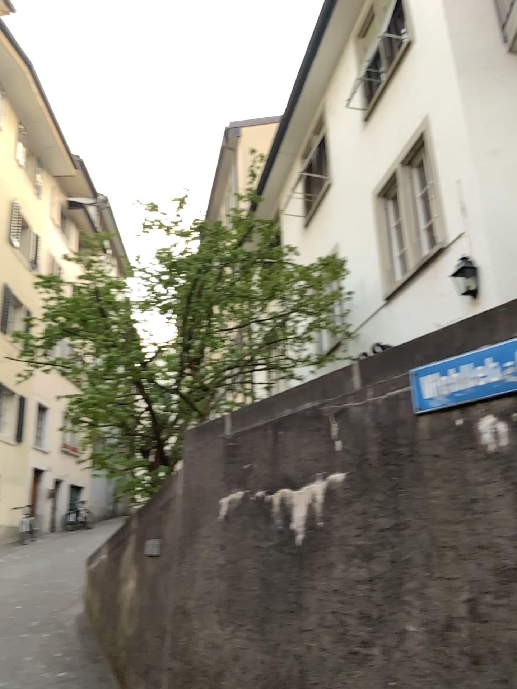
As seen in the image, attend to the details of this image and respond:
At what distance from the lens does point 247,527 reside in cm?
342

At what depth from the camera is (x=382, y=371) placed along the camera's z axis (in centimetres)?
277

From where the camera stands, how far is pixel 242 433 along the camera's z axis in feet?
12.1

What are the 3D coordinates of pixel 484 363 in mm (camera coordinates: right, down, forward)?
(903, 83, 2320)

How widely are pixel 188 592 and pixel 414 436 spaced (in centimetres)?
209

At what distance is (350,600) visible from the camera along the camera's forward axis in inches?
104

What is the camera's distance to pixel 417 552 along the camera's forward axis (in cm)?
240

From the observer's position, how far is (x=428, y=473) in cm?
245

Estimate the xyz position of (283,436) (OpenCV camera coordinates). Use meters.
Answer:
(0.13, 0.54, 3.35)

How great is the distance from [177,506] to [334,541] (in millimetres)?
1729

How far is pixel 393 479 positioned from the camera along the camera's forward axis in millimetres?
2607

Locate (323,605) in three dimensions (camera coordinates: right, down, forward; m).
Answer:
(0.30, 1.26, 2.76)

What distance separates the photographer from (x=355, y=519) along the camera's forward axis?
2.73 meters

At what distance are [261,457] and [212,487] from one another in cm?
57

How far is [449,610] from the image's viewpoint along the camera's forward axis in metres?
2.22

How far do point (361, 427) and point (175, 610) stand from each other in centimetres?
205
